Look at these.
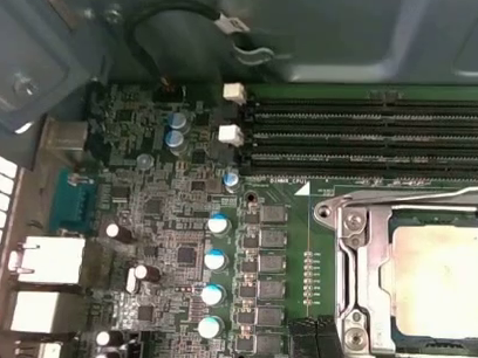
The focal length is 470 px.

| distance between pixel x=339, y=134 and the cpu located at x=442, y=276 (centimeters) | 7.5 |
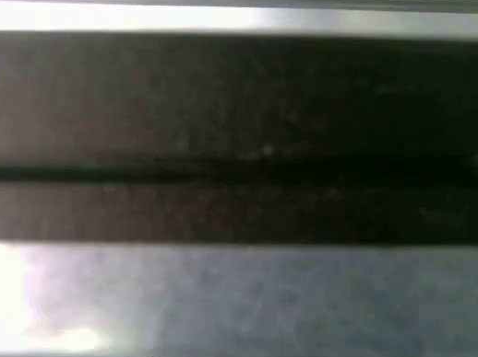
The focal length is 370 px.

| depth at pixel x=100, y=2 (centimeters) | 20.9 |
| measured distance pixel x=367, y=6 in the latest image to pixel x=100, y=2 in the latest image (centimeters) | 15.0 |
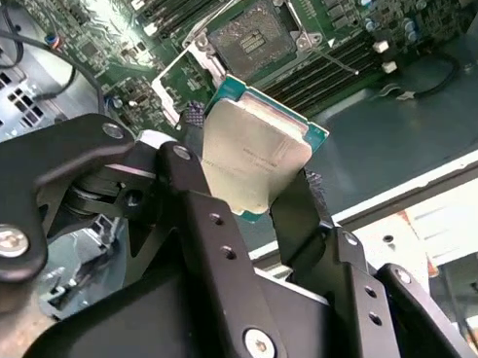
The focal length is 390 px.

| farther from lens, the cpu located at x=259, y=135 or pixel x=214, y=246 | cpu located at x=259, y=135 |
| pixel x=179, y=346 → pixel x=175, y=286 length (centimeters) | 1.3 |
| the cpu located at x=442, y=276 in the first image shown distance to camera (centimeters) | 17.7 |
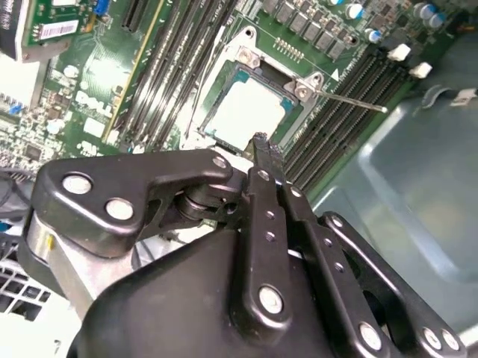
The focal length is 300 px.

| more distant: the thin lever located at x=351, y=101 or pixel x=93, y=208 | thin lever located at x=351, y=101 |
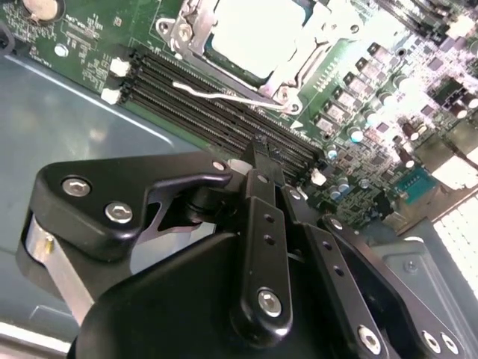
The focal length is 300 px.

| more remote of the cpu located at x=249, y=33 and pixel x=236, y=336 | cpu located at x=249, y=33 |
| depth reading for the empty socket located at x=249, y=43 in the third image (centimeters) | 33.1 |
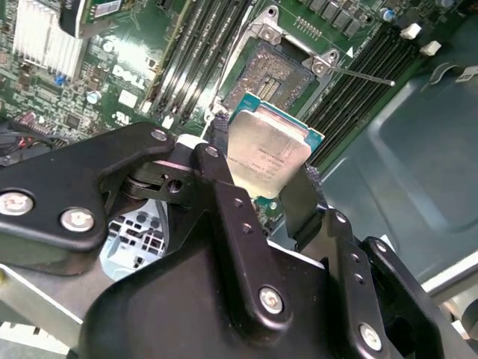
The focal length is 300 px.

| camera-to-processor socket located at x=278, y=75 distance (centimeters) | 23.1 |
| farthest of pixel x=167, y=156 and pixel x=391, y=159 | pixel x=391, y=159 |
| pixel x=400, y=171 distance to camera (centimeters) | 20.2 |
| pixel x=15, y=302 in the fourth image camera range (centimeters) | 23.1 |
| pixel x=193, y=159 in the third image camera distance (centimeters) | 11.0 |
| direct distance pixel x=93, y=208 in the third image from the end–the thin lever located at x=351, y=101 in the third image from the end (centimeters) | 14.7 |
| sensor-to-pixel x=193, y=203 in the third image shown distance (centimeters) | 8.7 |
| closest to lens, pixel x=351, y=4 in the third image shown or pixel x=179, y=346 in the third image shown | pixel x=179, y=346 in the third image shown |
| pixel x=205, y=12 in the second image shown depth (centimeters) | 20.7 |
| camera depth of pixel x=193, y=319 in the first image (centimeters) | 19.3 |
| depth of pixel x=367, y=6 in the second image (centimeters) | 20.6 |
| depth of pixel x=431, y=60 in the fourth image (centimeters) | 19.9 |
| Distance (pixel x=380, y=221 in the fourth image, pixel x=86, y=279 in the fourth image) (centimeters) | 17.3 |
